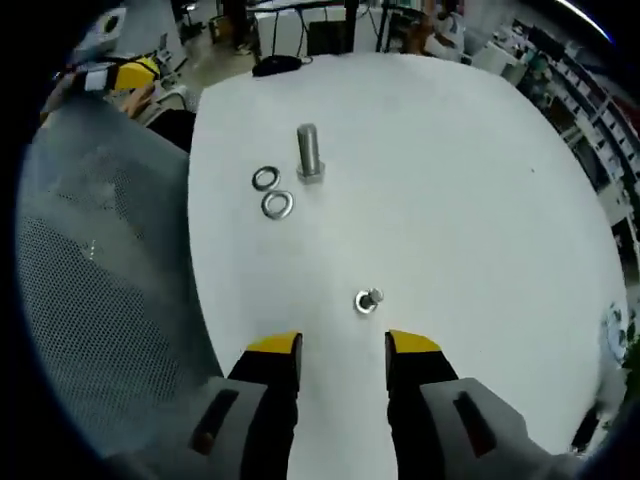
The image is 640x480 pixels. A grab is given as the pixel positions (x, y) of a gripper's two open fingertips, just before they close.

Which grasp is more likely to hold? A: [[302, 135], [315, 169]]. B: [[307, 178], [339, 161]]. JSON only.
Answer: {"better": "A", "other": "misses"}

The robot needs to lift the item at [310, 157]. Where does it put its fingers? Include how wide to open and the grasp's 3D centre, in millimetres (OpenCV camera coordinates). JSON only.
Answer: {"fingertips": [[290, 142], [330, 159]], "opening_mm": 51, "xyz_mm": [-26, -94, 207]}

